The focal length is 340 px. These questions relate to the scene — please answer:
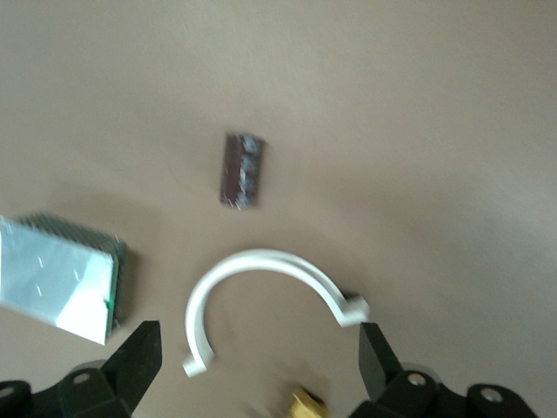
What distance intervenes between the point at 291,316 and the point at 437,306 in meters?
0.138

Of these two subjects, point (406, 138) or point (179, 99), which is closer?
point (406, 138)

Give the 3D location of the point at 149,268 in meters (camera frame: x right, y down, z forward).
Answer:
(-0.140, 0.059, 0.357)

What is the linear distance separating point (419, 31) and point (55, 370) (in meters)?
0.540

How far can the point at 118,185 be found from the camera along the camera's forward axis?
341mm

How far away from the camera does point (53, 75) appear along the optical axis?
327 mm

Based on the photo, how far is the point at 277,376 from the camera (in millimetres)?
357

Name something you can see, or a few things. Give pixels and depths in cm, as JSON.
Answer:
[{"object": "grey metal box", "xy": [57, 284], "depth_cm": 33.8}]

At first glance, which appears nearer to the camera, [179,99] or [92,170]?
[179,99]

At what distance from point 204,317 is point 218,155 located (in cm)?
17.2

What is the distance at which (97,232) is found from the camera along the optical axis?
35.9cm

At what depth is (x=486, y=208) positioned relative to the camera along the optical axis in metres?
0.280

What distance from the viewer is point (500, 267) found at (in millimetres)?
288

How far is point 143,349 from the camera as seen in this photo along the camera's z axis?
0.430 ft

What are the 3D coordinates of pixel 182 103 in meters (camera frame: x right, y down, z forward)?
(-0.091, -0.101, 0.309)

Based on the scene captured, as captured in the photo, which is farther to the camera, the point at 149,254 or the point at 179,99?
the point at 149,254

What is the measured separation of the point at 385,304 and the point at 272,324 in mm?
114

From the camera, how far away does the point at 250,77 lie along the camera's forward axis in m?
0.292
